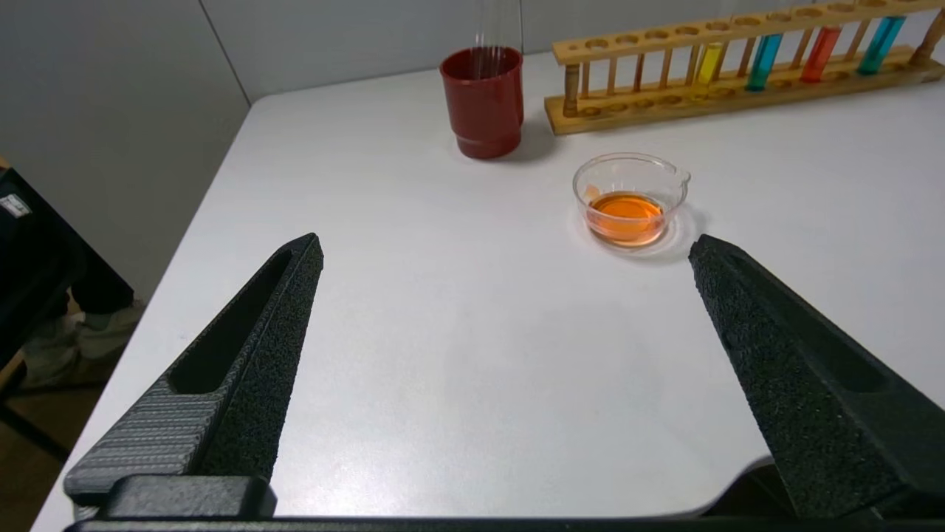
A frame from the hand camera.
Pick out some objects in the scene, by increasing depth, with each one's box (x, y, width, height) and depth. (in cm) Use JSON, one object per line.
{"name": "clear glass dish", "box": [573, 152, 118, 97], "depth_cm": 42.1}
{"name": "test tube", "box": [801, 26, 40, 57], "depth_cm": 45.9}
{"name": "dark red cup", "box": [439, 47, 84, 112], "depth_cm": 46.2}
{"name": "test tube", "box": [857, 16, 48, 59], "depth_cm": 46.6}
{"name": "test tube", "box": [746, 0, 45, 92], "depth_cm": 48.1}
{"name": "test tube", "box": [693, 43, 30, 56], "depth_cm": 48.4}
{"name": "wooden test tube rack", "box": [545, 0, 400, 134], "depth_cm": 56.3}
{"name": "black chair", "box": [0, 168, 102, 294], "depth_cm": 96.5}
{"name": "shoe", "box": [21, 316, 57, 71], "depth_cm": 133.6}
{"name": "shoe", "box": [76, 300, 69, 61], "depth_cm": 133.8}

